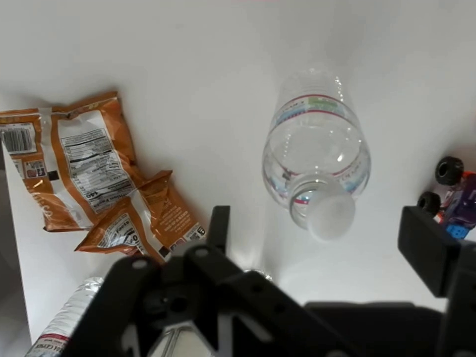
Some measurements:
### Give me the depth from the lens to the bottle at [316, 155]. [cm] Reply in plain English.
Relative to the camera, the bottle at [316, 155] sits at a depth of 19 centimeters.

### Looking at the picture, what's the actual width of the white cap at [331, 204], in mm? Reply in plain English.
The estimated width of the white cap at [331, 204] is 22 millimeters.

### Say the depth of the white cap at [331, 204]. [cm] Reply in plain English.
The white cap at [331, 204] appears at a camera distance of 16 centimeters.

